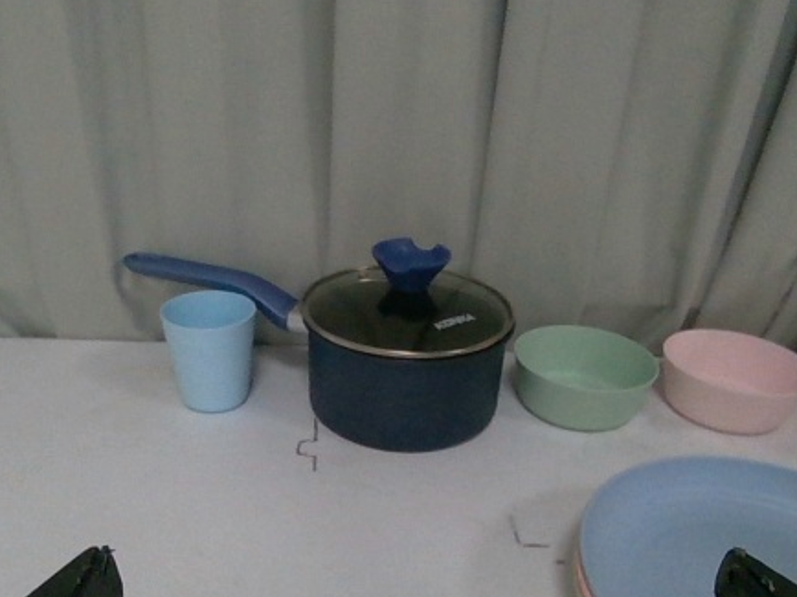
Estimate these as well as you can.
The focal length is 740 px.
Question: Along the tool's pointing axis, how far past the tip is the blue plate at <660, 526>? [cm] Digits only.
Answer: 29.4

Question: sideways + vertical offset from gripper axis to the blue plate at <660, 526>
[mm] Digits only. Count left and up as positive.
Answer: [-204, -241]

